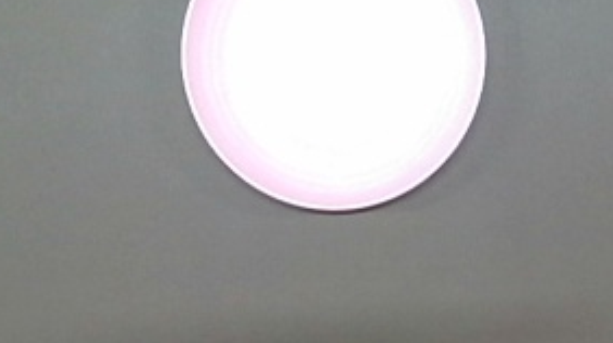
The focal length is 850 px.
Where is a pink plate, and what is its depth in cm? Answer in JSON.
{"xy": [333, 44], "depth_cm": 55.8}
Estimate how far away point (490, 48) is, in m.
0.567
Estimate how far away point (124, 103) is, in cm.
57.1
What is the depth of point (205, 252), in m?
0.588
